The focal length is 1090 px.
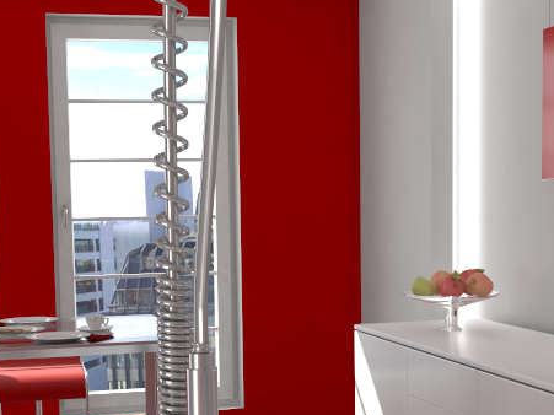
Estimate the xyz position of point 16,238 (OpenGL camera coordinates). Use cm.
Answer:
(-134, -16, -557)

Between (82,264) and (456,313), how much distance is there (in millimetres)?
2179

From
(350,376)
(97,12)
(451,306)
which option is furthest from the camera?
(350,376)

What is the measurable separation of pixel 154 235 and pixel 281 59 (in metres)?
1.17

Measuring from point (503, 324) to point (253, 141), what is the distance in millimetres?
1840

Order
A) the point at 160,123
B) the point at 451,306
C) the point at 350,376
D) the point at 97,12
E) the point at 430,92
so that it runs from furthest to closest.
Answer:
the point at 350,376, the point at 97,12, the point at 430,92, the point at 451,306, the point at 160,123

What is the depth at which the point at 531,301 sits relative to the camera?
4.70 metres

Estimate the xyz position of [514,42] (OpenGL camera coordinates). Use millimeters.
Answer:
(1027, 711, -4850)

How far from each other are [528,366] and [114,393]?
2.87 metres

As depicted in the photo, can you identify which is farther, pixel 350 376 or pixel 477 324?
pixel 350 376

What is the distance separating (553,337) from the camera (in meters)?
4.30

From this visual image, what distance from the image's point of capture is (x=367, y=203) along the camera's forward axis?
236 inches

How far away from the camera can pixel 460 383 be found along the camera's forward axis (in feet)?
12.5

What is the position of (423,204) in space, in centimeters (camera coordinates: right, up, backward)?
(70, 1, -527)

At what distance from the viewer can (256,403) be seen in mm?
5929

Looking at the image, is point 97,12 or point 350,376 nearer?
point 97,12

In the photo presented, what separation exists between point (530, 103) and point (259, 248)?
1812 millimetres

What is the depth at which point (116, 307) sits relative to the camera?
19.2ft

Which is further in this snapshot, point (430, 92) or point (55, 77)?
point (55, 77)

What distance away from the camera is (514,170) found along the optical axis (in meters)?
4.84

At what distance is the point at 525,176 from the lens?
475cm

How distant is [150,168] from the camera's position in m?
5.89

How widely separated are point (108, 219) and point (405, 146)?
162cm
